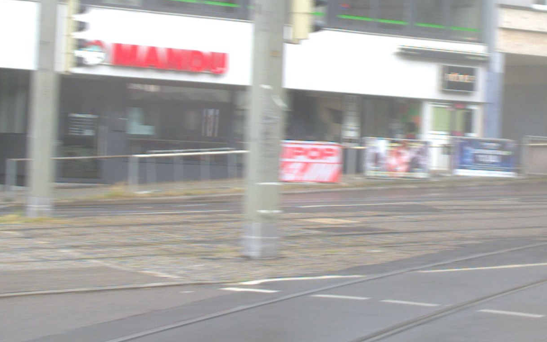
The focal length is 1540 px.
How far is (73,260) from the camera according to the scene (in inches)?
630

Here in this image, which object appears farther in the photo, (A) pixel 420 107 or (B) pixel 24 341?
(A) pixel 420 107

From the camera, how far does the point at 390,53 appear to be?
1532 inches

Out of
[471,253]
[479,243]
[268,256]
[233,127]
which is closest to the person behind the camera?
[268,256]

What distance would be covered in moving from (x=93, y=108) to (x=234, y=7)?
228 inches

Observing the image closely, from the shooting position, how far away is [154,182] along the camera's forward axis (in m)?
36.8

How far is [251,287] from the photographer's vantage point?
44.4 feet

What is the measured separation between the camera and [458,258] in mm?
16004

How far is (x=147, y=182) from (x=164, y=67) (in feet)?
12.4

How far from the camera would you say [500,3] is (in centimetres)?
4074

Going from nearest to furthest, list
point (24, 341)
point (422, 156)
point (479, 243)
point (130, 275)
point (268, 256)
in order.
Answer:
point (24, 341) → point (130, 275) → point (268, 256) → point (479, 243) → point (422, 156)

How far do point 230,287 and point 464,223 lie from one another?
8.28 meters

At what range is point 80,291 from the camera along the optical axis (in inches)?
516

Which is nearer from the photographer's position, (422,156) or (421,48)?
(422,156)

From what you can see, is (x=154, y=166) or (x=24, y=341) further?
(x=154, y=166)

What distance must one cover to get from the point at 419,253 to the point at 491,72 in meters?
24.5

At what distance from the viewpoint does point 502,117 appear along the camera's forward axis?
134 feet

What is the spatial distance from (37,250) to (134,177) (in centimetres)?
1960

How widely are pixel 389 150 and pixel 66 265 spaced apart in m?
20.4

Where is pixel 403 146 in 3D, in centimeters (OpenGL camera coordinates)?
(298, 56, -3543)

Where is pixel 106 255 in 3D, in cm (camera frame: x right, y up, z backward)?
(-181, -91, -1678)

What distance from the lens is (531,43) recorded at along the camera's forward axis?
135 ft

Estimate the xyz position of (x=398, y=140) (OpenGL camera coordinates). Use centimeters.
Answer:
(285, 70, -3533)
